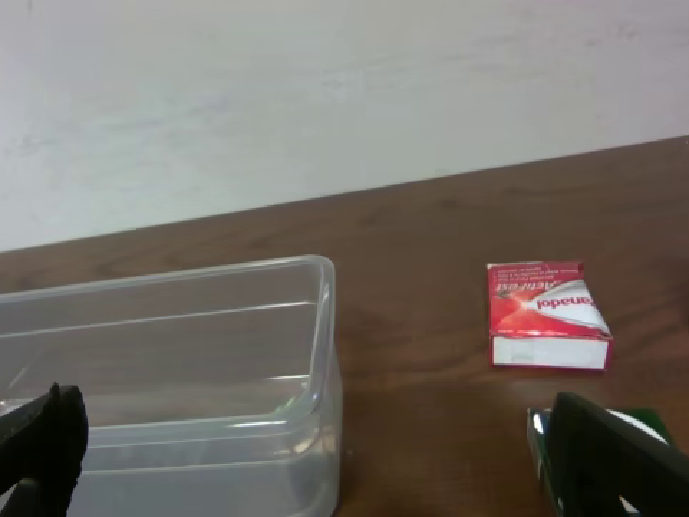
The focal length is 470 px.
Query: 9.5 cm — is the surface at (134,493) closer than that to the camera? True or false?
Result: false
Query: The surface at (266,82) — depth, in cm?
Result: 54.7 cm
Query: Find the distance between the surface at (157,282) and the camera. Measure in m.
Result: 0.297 m
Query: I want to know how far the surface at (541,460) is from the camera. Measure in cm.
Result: 25.1 cm
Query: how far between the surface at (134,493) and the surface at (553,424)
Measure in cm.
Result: 21.1 cm
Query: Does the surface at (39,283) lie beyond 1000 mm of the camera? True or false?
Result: false
